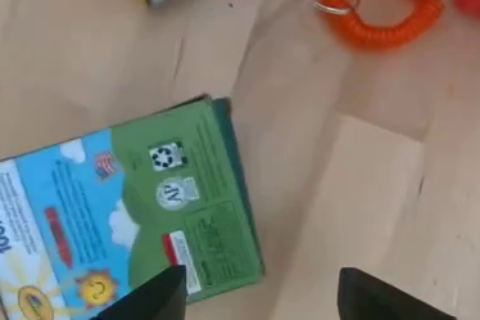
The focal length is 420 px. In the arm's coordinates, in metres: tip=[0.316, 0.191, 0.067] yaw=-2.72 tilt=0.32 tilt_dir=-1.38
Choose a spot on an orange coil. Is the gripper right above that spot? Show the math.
Orange coil: pixel (370, 36)
Spot straight below the gripper: (247, 252)
Gap right in the image ≈ 0.055 m
Gap up in the image ≈ 0.091 m
Image right, in the arm's axes = (cos(yaw), sin(yaw)) = (cos(-2.72), sin(-2.72)) = (-0.912, -0.409)
Image up, in the arm's axes = (-sin(yaw), cos(yaw)) = (0.409, -0.912)
Move = gap right × image right + gap up × image up = 0.055 × (-0.912, -0.409) + 0.091 × (0.409, -0.912) = (-0.013, -0.105) m
Goal = tip + move = (0.316, 0.191) + (-0.013, -0.105) = (0.303, 0.086) m
Length of the move = √((-0.013)² + (-0.105)²) = 0.106 m
Lined up (within 0.02 m)? 0.106 ≥ 0.02, so no
